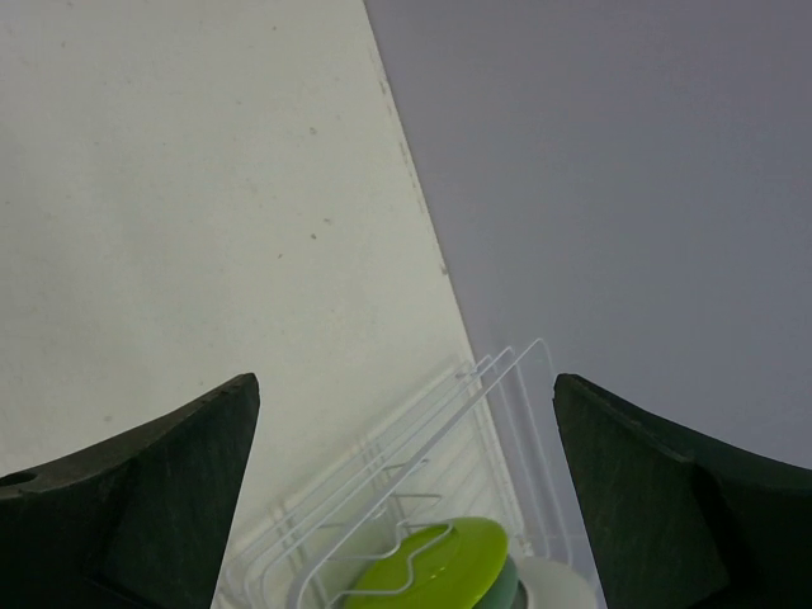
**Question:** Please estimate the fingertips' distance from the green plate @ (444,571).
(A) 27 centimeters
(B) 67 centimeters
(C) 43 centimeters
**Answer:** A

